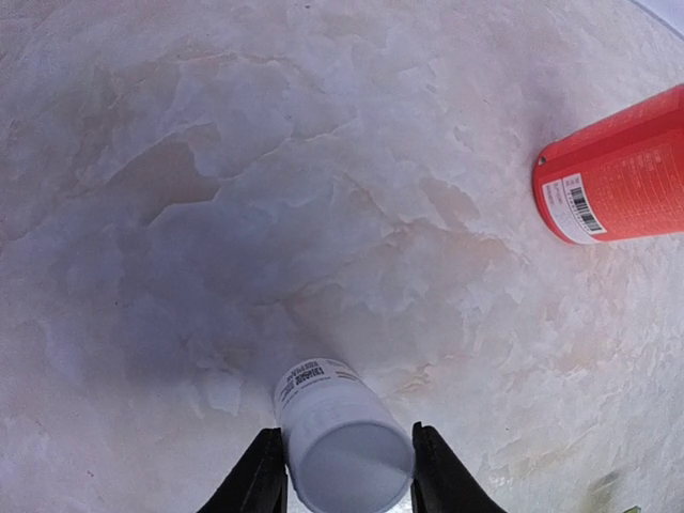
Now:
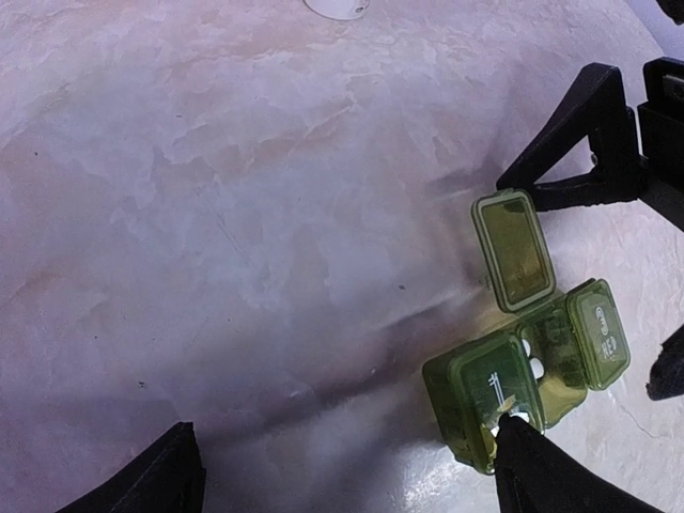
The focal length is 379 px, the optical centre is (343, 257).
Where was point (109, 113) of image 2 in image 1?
[461, 415]
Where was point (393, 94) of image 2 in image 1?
[618, 412]
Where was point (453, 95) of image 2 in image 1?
[645, 407]
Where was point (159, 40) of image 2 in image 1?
[513, 333]
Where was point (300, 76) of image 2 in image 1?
[582, 397]
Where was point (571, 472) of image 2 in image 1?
on the gripper
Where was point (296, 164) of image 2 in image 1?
[551, 471]
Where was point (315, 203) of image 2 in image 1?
[547, 496]
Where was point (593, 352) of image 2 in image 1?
out of view
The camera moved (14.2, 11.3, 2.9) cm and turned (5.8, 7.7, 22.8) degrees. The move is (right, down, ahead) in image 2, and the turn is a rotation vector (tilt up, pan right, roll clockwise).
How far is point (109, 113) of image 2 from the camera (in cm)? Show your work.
In image 1: (461, 415)
Lens distortion: too large to triangulate
Depth ≈ 11.5 cm
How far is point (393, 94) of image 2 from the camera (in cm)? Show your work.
In image 1: (618, 412)
Lens distortion: too large to triangulate
Depth ≈ 15.3 cm
